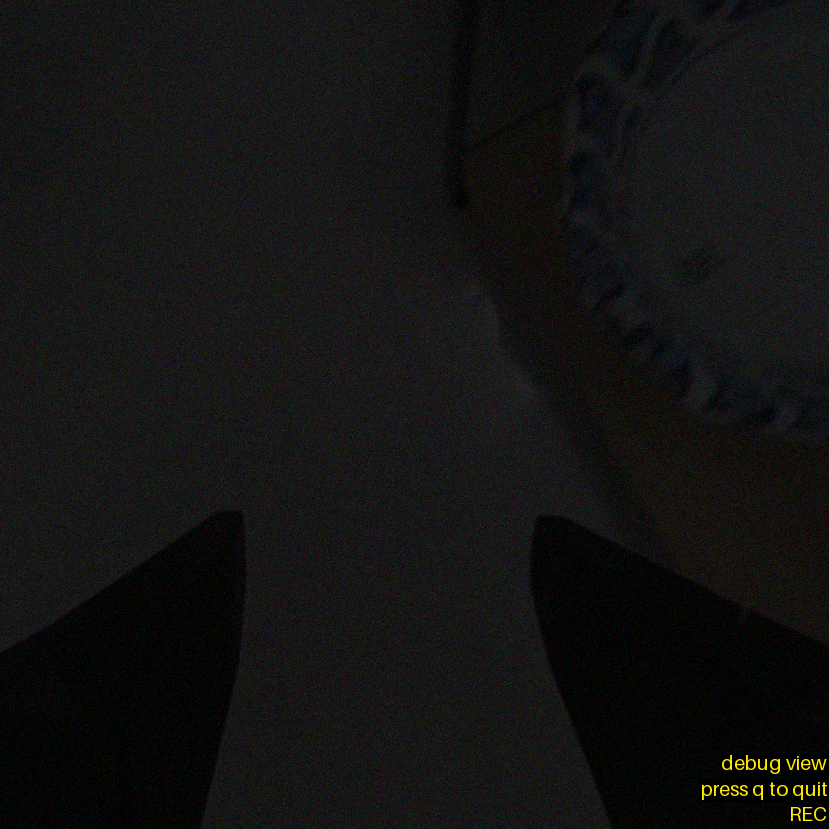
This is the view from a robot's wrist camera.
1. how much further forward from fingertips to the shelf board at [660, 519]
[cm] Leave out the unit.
18.3
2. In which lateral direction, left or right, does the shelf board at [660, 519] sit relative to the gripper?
right
